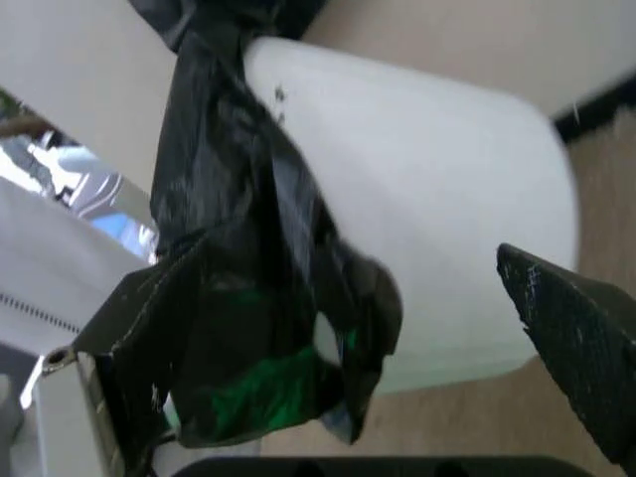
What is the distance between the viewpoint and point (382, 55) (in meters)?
0.485

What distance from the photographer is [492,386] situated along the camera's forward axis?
48.3 cm

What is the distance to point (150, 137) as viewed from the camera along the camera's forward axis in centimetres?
66.7

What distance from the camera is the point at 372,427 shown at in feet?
2.001

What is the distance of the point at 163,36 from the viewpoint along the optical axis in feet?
1.506

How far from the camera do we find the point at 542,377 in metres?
0.442

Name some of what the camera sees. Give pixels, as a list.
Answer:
- pale bucket wall [426, 198]
